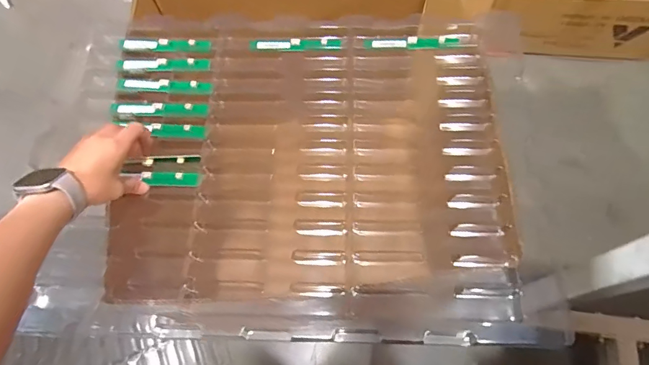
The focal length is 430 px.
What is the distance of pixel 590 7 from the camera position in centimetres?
108.8

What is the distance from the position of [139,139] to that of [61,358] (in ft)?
2.357

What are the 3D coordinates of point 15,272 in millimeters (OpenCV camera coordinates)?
(-258, 75, 356)

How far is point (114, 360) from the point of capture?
94.3 cm

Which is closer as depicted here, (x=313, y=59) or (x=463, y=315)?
(x=463, y=315)

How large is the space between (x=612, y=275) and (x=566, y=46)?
2.975ft

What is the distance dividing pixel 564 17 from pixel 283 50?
86.5 centimetres

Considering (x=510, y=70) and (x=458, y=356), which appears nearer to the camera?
(x=458, y=356)

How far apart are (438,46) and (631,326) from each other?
0.755 meters

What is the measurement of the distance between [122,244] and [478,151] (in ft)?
1.576

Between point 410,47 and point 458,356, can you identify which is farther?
point 458,356

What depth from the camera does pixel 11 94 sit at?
4.514ft

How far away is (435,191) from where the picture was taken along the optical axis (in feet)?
1.799

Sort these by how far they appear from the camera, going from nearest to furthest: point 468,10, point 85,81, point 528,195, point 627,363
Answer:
point 528,195 → point 85,81 → point 627,363 → point 468,10

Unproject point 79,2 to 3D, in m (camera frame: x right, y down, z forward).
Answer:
(-0.835, -0.613, 1.458)

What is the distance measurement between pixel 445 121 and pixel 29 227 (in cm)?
49.0

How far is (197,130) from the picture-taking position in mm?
596

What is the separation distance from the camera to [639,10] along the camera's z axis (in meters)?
1.079

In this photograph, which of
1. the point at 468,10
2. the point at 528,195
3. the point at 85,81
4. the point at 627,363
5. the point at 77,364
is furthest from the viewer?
the point at 468,10

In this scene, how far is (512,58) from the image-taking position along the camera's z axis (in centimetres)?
122.0

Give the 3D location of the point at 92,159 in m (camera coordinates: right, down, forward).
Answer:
(-0.261, -0.026, 0.480)

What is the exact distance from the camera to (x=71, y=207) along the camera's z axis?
43.6 centimetres

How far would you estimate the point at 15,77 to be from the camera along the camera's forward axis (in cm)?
141.8
